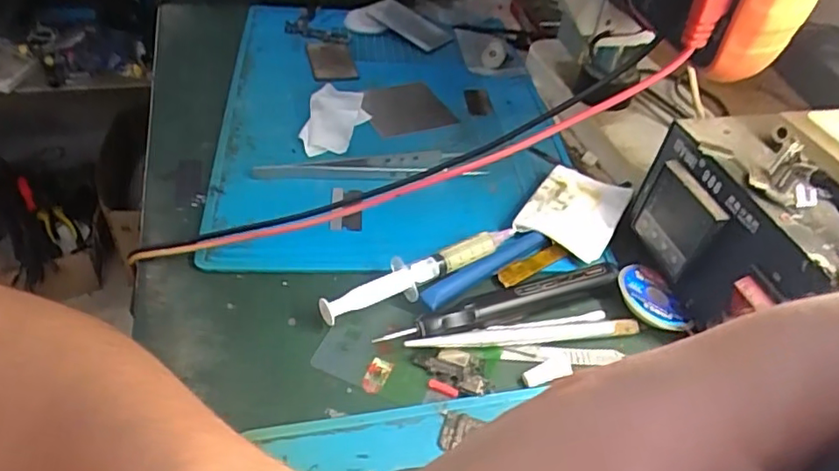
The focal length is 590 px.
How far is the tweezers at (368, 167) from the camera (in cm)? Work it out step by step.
Edge pixels: (250, 171), (461, 154)
Real size across the line of sight ≈ 14.1 cm
Apparent size = sqrt((461 - 250)^2 + (171 - 154)^2) = 212 px
Distance from the camera = focal length * real size / apparent size = 590 * 14.1 / 212 = 39.2 cm
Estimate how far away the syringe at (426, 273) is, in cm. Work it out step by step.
Edge pixels: (317, 303), (500, 244)
Real size across the line of sight ≈ 10.7 cm
Apparent size = sqrt((500 - 317)^2 + (303 - 244)^2) = 192 px
Distance from the camera = focal length * real size / apparent size = 590 * 10.7 / 192 = 32.9 cm
